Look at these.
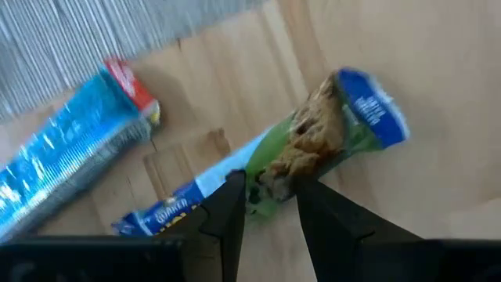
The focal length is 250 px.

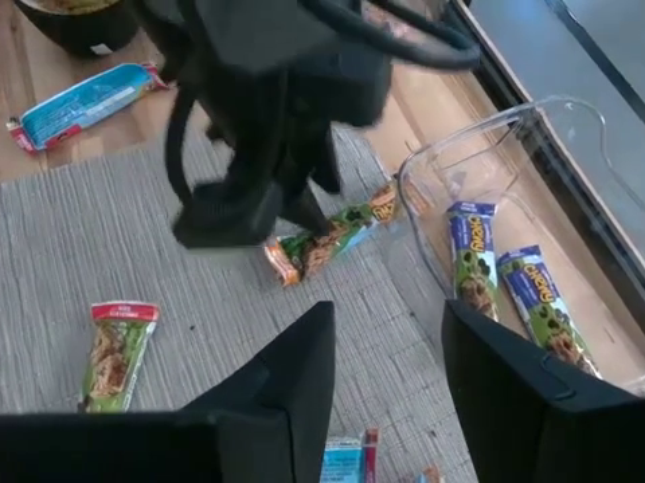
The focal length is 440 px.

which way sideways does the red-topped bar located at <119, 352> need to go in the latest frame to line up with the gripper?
right
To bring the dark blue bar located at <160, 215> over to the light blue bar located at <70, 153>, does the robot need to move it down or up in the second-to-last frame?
up
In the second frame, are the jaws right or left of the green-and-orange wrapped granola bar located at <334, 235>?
right
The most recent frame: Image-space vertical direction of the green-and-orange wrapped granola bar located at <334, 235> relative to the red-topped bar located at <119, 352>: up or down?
up
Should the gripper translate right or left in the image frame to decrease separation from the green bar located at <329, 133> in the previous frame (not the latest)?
right
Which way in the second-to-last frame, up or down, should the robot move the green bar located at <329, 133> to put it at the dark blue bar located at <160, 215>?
down
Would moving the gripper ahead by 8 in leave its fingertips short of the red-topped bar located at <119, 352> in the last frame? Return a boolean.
false
